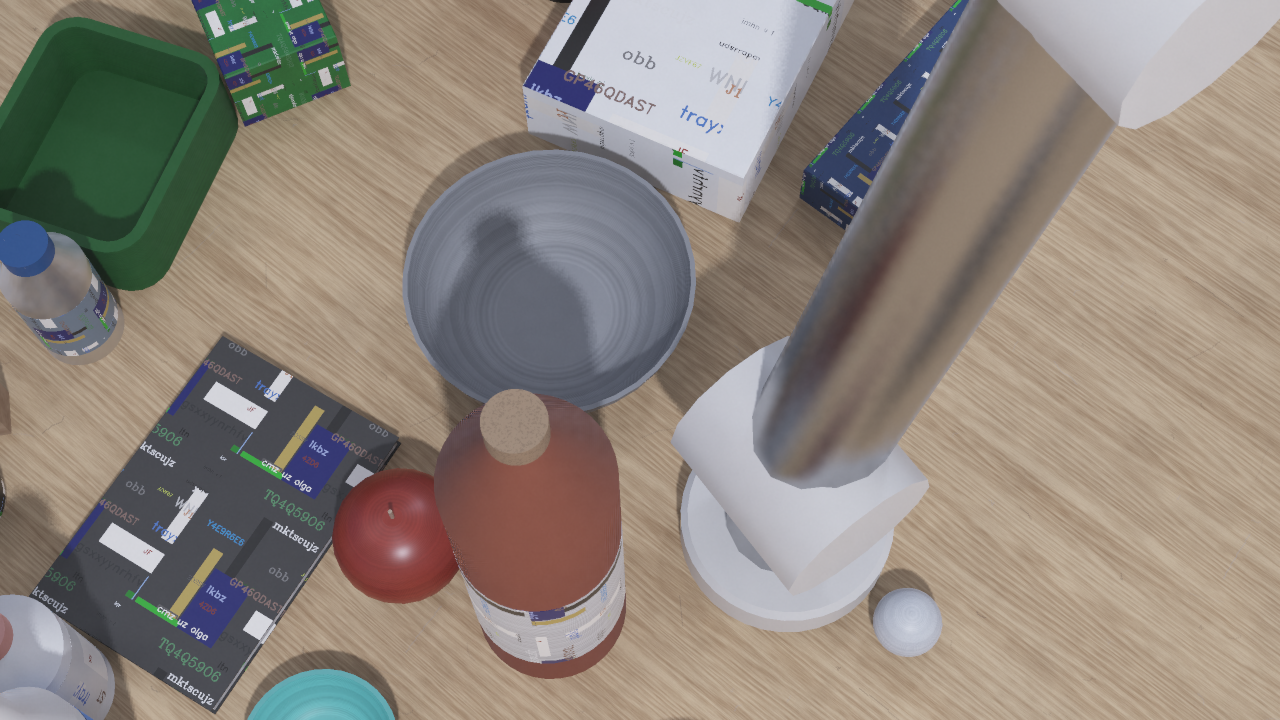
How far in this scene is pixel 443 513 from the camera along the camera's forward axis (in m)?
0.84

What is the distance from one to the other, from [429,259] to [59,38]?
0.29 m

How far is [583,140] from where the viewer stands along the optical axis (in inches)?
45.55

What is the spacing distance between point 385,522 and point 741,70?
36.6 centimetres

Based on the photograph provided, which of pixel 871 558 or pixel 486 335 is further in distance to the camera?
pixel 486 335

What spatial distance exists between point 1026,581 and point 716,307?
0.26 meters

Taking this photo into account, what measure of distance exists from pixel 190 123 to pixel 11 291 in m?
0.16

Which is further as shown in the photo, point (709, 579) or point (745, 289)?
point (745, 289)

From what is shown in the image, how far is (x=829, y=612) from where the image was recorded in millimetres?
1027

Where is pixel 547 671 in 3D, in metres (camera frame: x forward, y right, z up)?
(1.027, -0.053, -0.179)

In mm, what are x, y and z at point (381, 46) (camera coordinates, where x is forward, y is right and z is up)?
(1212, -175, 213)

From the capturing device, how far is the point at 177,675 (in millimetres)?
1037

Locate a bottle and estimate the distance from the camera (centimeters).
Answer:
(536, 530), 81.5 centimeters

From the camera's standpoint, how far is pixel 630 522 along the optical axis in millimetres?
1081

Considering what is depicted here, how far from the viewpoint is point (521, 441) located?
77.1cm

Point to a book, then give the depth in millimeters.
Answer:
[215,523], 1072 millimeters

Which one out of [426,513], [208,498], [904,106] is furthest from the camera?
[904,106]

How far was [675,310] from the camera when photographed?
3.609 ft

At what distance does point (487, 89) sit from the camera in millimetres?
1199
